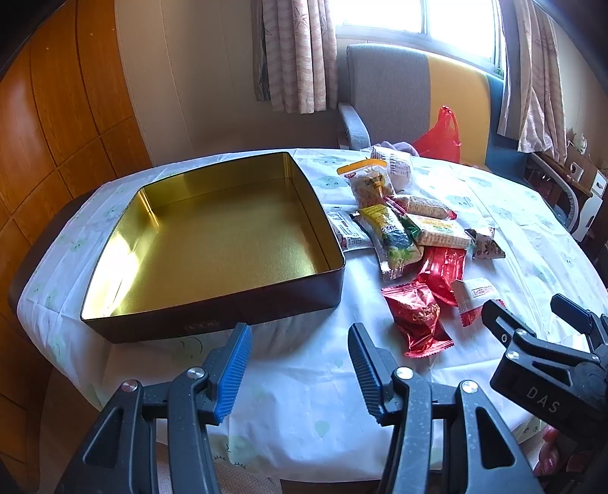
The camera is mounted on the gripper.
How much distance separates the camera from point 286,228?
About 30.1 centimetres from the camera.
How much distance separates the camera from point 401,155?
About 34.0 centimetres from the camera.
How much distance separates the camera from the square tin at 213,323?
About 19.4 centimetres from the camera.
How much distance separates the camera from point 217,292?
About 24.0 centimetres from the camera.
How much distance separates the camera from point 370,437?
About 13.6 centimetres from the camera.
How much distance separates the camera from point 126,164?
About 119.7 centimetres from the camera.
How far into the scene is point 247,250, counting from the camera?
27.9 centimetres, roughly.
